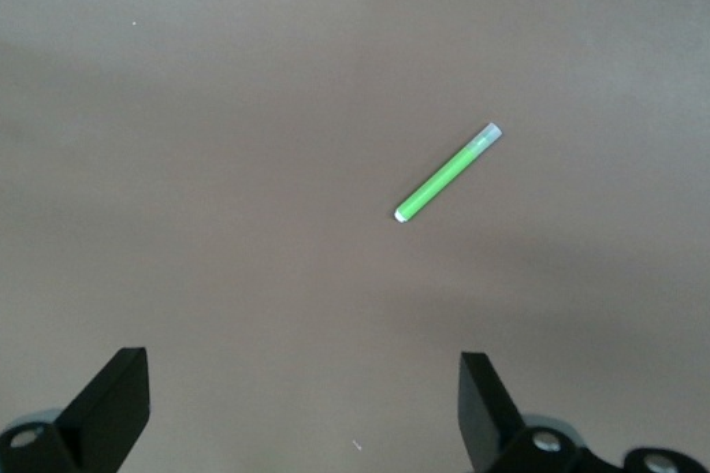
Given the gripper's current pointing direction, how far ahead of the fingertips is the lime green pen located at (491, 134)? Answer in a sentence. To be level with the lime green pen located at (491, 134), the gripper must still advance 35.8 centimeters.
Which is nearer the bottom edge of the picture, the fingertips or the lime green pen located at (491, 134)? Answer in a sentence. The fingertips are nearer the bottom of the picture than the lime green pen located at (491, 134).
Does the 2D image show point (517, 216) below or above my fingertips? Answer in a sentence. In the 2D image, point (517, 216) is above the fingertips.
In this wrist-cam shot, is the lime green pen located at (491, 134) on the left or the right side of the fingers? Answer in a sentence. In this image, the lime green pen located at (491, 134) sits on the gripper's right.
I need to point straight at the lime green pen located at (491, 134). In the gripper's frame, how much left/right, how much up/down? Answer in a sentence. The alignment correction needed for the lime green pen located at (491, 134) in the gripper frame is 15.8 centimeters right and 5.5 centimeters up.
